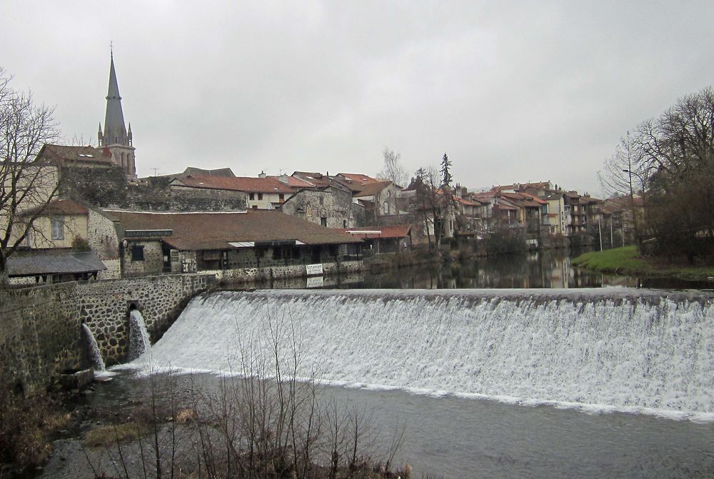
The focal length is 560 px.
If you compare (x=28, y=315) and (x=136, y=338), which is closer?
(x=28, y=315)

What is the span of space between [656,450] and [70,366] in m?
16.7

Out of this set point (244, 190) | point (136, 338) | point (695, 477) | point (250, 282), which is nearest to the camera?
point (695, 477)

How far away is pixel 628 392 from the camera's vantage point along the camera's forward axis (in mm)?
11719

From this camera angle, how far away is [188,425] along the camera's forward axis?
11.4 m

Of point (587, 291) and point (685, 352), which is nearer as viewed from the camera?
point (685, 352)

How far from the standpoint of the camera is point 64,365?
58.2 ft

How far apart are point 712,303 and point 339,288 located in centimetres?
2124

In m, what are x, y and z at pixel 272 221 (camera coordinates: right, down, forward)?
(-6.35, -1.34, 41.75)

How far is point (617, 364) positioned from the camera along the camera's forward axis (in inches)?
488

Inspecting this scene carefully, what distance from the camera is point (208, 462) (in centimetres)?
715

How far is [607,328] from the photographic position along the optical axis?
1321cm

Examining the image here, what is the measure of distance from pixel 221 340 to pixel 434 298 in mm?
7623

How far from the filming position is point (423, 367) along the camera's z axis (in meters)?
14.5

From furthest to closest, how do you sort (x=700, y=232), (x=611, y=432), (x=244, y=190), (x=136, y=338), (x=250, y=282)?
(x=244, y=190), (x=250, y=282), (x=700, y=232), (x=136, y=338), (x=611, y=432)

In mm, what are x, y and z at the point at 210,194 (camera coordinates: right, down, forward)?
(-10949, -3356, 41500)

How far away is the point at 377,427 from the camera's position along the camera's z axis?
1126cm

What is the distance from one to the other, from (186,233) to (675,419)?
29.4 meters

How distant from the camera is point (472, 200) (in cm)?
7812

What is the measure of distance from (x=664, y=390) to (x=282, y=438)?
7.88m

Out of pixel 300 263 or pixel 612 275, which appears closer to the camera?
pixel 612 275

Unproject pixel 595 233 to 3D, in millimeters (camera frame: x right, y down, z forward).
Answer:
(30398, -820, 71000)

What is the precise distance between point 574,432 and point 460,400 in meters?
2.85
